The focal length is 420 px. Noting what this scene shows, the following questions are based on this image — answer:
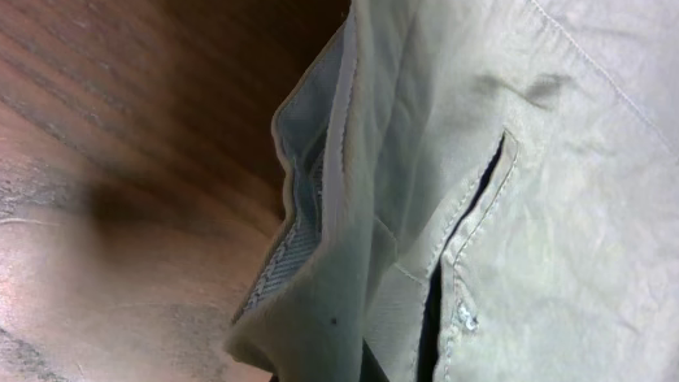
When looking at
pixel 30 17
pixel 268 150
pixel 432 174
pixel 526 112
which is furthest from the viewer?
pixel 526 112

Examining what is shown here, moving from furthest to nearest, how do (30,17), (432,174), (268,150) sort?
(432,174)
(268,150)
(30,17)

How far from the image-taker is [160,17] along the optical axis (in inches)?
5.16

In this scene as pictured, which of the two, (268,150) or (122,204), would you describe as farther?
(268,150)

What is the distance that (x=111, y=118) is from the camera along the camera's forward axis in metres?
0.127

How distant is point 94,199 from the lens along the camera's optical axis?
0.126 m

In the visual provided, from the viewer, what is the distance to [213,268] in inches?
5.72

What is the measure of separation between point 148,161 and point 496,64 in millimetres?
156

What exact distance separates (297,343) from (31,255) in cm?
9.4

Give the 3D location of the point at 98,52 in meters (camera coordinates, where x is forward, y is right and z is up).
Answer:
(0.123, -0.073, 0.042)

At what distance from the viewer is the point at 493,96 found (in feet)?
0.656

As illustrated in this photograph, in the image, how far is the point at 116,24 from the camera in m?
0.125

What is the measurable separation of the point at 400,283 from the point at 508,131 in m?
0.090

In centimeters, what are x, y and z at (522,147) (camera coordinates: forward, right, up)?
(21.1, 8.9, 2.1)

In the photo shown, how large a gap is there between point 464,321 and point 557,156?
0.098 meters

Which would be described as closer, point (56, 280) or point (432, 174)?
point (56, 280)

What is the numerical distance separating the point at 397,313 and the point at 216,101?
115 millimetres

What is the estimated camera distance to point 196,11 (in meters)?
0.136

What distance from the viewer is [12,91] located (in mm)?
114

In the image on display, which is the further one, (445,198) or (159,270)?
(445,198)

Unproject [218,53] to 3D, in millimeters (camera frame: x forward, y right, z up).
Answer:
(140, -41, 46)

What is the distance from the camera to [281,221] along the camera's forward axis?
156mm

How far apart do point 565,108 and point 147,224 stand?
0.204 metres
